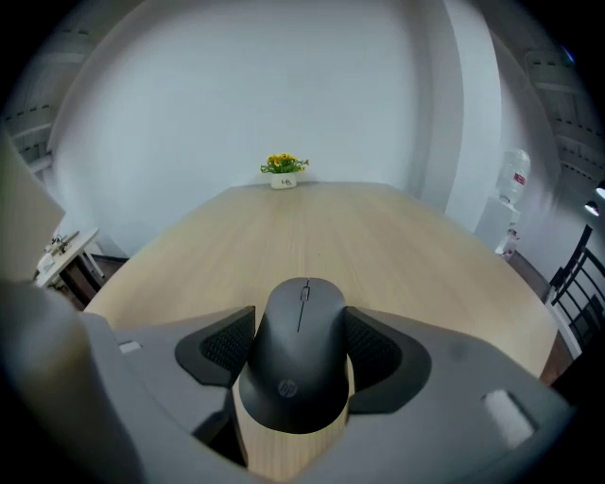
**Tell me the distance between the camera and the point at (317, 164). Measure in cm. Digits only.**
76.8

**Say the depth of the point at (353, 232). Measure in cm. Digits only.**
31.8

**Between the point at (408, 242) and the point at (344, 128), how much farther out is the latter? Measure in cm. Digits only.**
37.7

